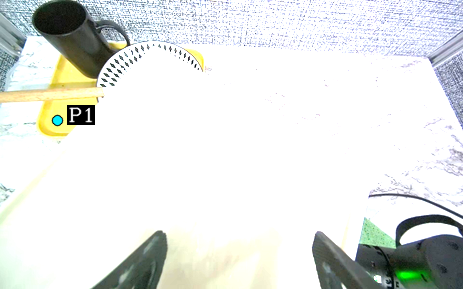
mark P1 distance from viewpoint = 12.1 inches
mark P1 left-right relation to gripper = left
